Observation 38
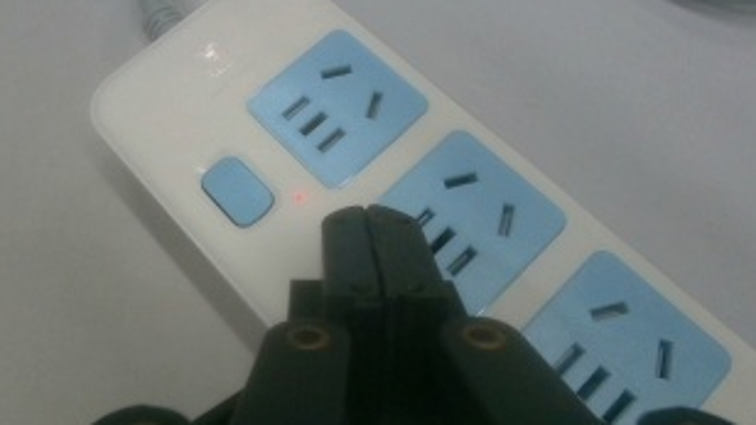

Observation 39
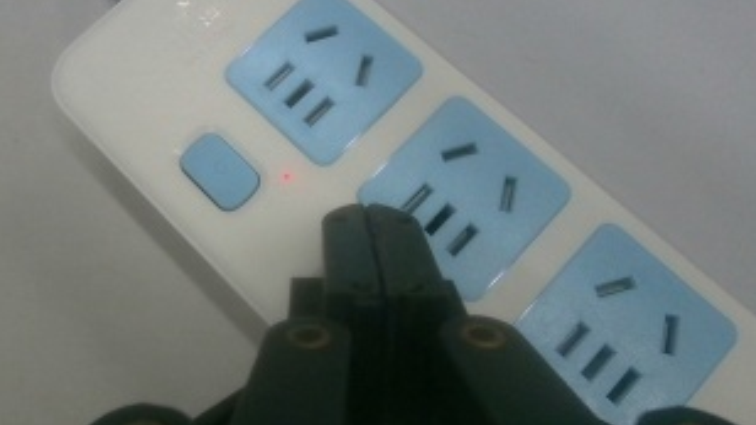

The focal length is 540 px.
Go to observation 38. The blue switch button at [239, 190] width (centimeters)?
1.2

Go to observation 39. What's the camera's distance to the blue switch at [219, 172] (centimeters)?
11.8

